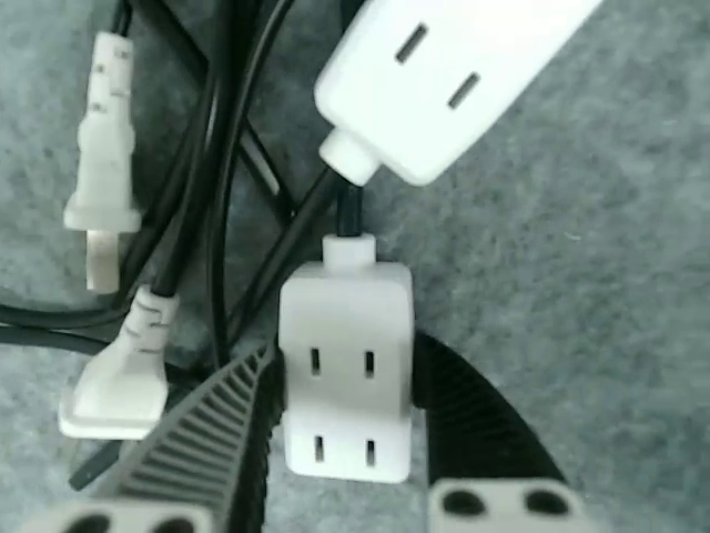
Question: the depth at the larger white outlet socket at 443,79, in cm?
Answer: 8.5 cm or so.

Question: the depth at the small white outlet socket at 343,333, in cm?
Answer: 10.3 cm or so.

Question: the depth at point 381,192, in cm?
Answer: 11.7 cm or so.

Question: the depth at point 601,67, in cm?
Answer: 10.2 cm or so.

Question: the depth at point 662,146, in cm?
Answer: 10.5 cm or so.

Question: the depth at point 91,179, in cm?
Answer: 10.4 cm or so.

